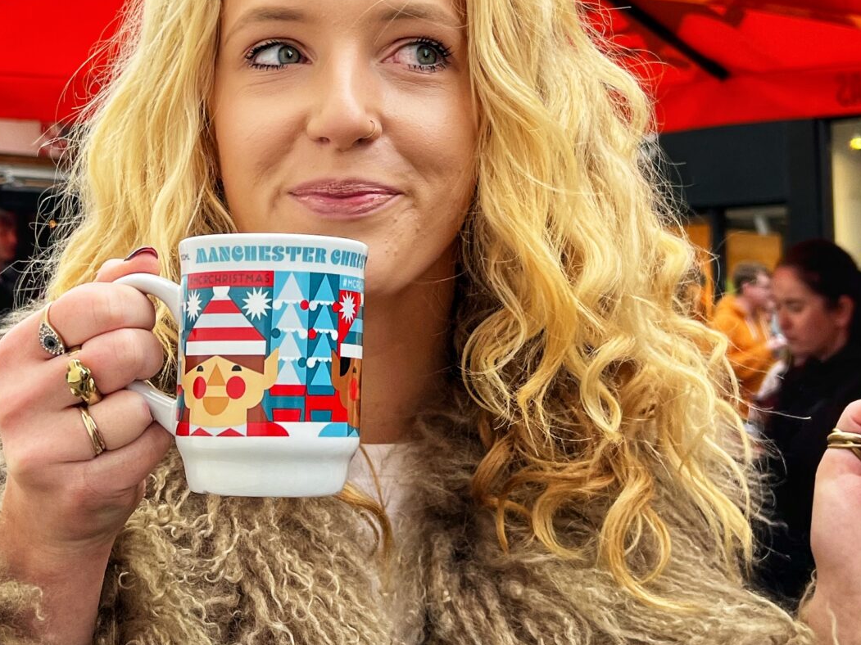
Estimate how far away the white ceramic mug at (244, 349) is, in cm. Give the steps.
Opposite edges: (247, 233), (249, 497)
True size ≈ 19.4 cm
Apparent size = √((249 - 247)² + (497 - 233)²) = 264 px
Focal length ≈ 1390 px
Distance = focal length × true size / apparent size = 1390 × 19.4 / 264 = 102.1 cm
